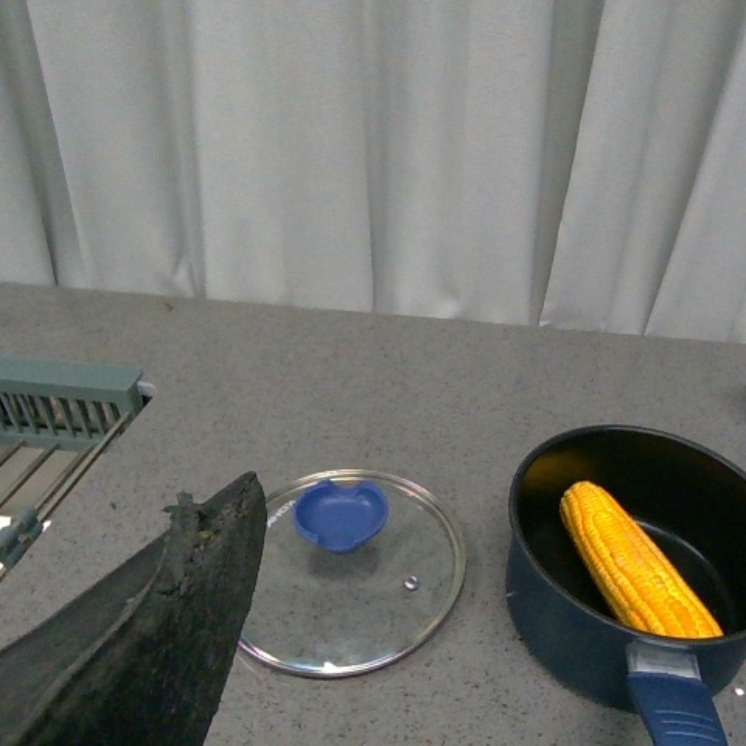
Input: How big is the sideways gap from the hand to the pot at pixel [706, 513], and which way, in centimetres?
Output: right: 15.9 centimetres
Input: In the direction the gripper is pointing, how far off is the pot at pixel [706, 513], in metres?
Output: 0.247 metres
